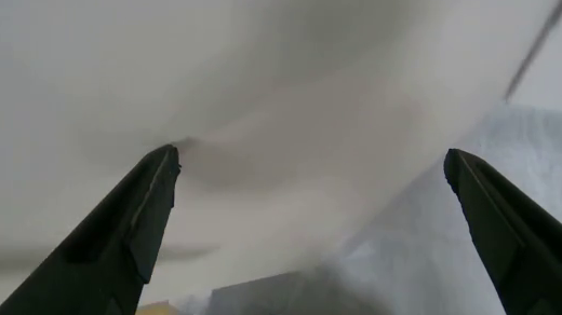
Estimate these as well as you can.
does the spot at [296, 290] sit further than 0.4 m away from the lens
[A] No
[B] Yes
[B] Yes
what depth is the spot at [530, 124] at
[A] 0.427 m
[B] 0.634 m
[B] 0.634 m
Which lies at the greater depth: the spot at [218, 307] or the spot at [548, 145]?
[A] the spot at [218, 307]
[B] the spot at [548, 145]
[A] the spot at [218, 307]
